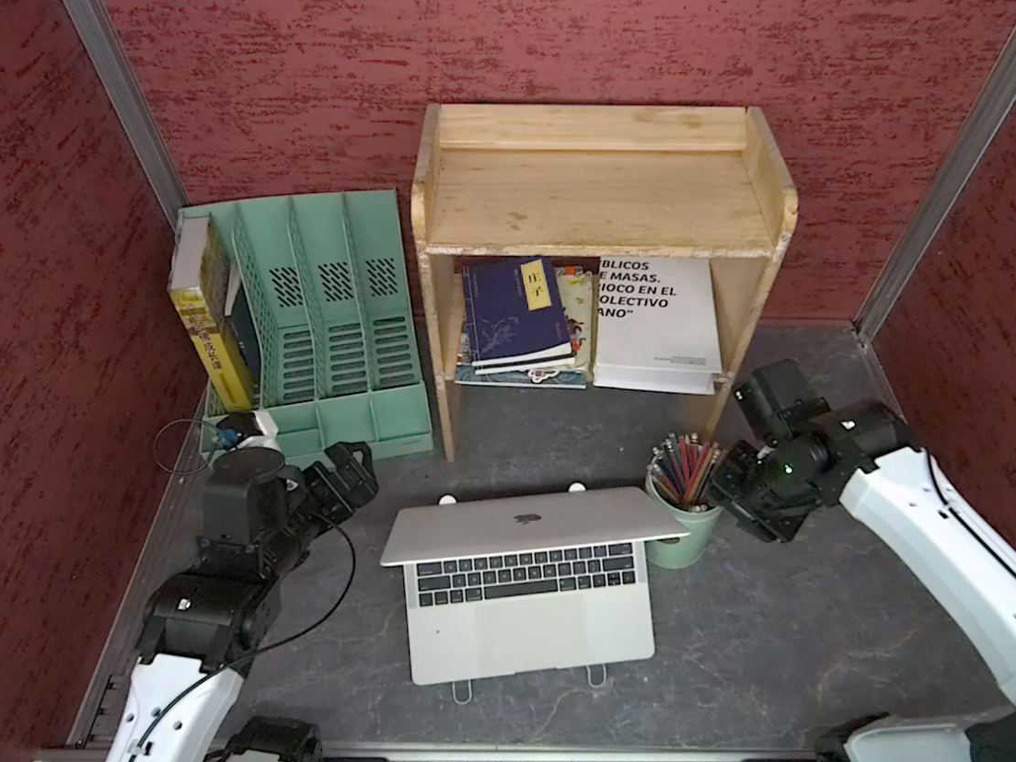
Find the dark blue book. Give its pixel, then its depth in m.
(514, 311), 0.905 m
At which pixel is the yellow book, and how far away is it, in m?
(198, 282), 0.909 m
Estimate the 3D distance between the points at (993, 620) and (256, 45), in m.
1.00
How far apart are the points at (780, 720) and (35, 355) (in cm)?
98.6
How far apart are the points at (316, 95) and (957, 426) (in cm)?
106.5
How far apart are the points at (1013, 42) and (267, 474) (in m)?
1.05
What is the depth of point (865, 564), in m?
0.94
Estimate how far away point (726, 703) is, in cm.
82.2
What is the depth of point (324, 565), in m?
0.93
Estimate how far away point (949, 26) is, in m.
0.86
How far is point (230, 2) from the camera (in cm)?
84.3
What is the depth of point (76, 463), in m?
0.84
